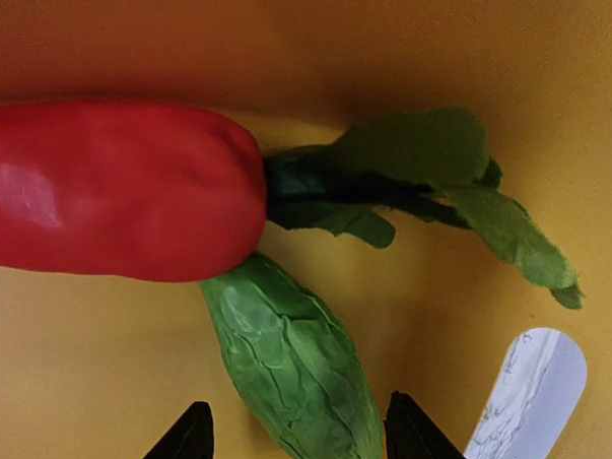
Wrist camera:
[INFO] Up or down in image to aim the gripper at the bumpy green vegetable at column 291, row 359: up
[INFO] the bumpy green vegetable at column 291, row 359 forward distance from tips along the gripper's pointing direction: 0.7cm
